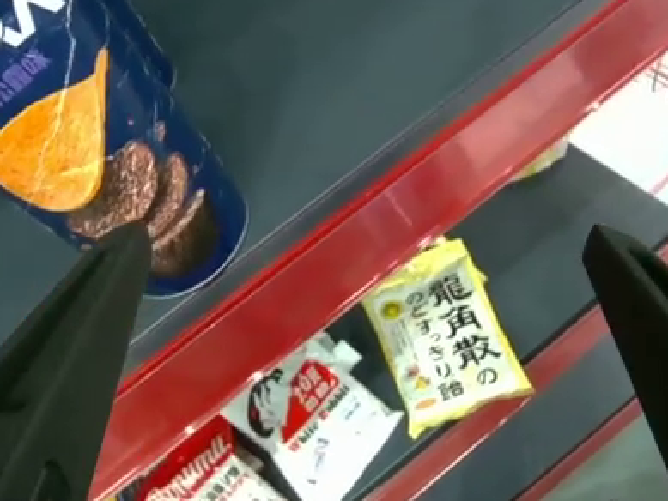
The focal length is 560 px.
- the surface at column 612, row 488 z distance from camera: 0.949 m
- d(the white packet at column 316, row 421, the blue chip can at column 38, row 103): 0.497 m
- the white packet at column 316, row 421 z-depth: 0.594 m
